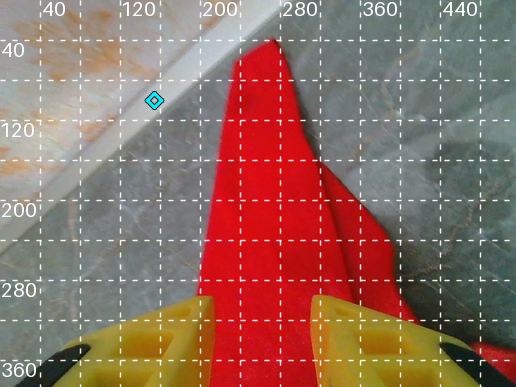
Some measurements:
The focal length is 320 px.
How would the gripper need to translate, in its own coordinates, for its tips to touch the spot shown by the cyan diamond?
Left: 6.7 centimeters, up: 3.7 centimeters, forward: 13.3 centimeters
